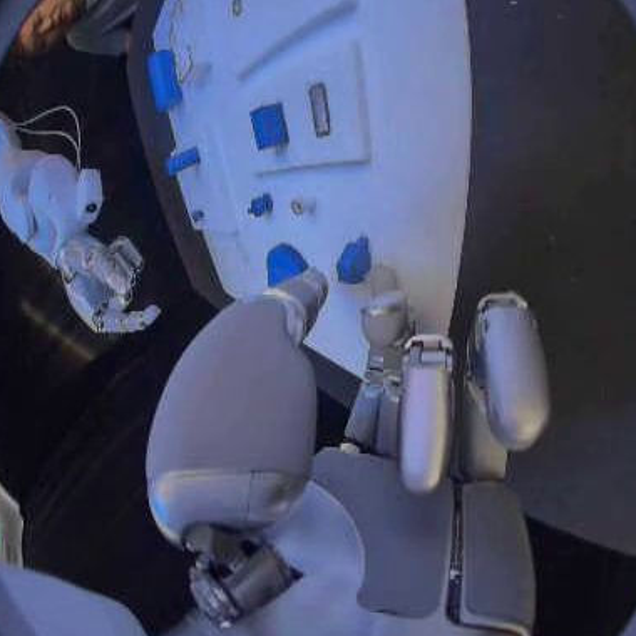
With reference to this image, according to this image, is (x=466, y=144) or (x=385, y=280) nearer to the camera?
(x=466, y=144)

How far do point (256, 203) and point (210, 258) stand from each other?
0.268 meters

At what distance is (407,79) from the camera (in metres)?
0.079

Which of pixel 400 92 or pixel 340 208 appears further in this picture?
pixel 340 208

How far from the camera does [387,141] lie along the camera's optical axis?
0.334 ft

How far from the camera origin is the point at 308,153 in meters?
0.131

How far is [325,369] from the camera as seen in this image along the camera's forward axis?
29.3 centimetres

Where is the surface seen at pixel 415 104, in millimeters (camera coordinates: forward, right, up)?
(83, 45, 82)

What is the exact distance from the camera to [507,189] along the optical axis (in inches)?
2.94

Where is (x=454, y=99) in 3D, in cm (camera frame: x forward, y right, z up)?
(7.1, 5.9, 7.8)

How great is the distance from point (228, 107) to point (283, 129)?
0.083 m

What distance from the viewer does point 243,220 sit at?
23.9 centimetres

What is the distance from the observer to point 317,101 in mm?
108

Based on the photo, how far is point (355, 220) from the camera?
5.60 inches

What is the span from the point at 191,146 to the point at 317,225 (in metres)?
0.212

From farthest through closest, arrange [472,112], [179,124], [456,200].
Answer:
[179,124] → [456,200] → [472,112]

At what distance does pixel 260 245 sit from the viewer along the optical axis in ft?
0.800

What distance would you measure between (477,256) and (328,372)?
0.221 m

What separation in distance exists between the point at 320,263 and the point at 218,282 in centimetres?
32.3

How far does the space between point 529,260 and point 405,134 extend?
0.265ft

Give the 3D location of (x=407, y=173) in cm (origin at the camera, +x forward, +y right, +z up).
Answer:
(10.4, 4.6, 6.1)

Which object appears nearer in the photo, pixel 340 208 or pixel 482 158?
pixel 482 158

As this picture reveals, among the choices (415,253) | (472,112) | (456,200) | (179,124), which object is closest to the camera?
(472,112)
